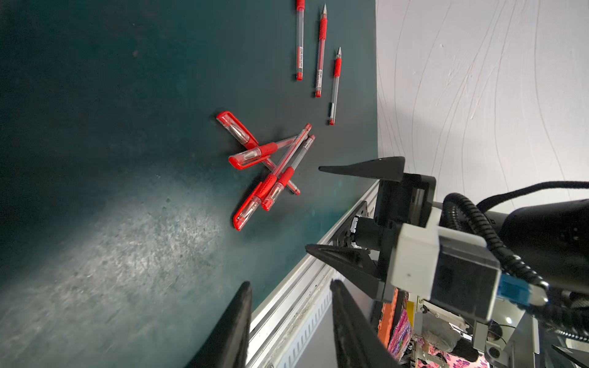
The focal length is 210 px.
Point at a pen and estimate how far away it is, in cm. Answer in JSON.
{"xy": [338, 56], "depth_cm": 37.5}
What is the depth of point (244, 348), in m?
0.08
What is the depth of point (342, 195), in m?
0.43
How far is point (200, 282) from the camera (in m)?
0.18
